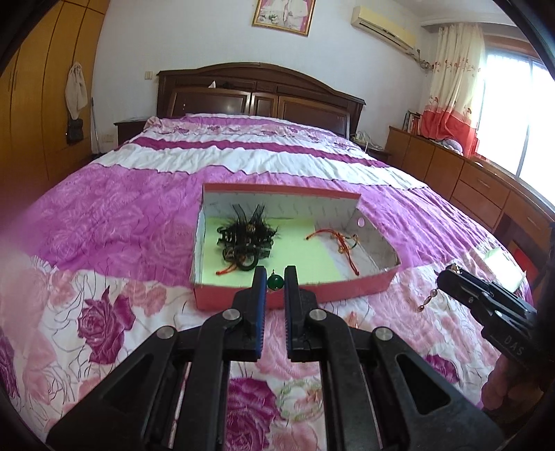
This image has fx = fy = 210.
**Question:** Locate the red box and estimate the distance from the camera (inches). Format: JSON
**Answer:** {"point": [216, 298], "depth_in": 8.1}

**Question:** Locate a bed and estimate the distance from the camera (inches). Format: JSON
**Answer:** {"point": [139, 208], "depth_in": 12.8}

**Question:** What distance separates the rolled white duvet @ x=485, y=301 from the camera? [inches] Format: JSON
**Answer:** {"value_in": null}

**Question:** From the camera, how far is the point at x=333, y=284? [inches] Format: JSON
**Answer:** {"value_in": 8.8}

